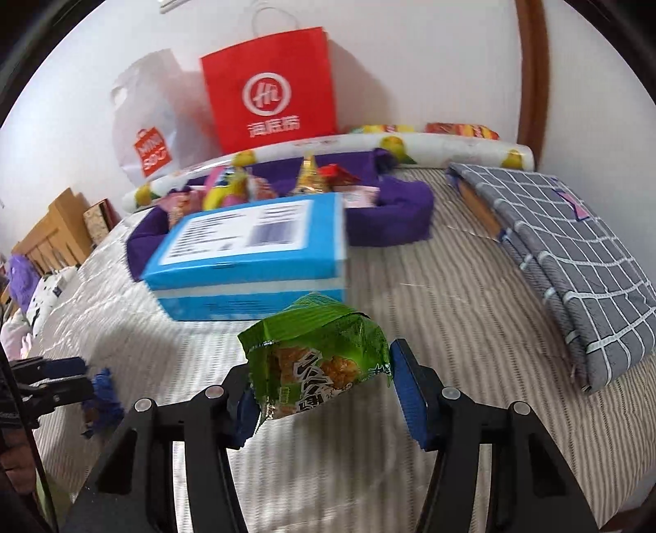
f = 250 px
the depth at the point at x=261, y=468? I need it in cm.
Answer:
About 10.6 centimeters
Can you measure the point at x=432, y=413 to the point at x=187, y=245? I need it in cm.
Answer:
About 18.6 centimeters
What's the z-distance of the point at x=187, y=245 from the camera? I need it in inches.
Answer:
About 6.6 inches
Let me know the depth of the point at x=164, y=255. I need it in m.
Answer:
About 0.166 meters
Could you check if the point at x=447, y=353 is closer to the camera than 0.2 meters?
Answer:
Yep
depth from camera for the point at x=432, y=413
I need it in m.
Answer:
About 0.069 meters
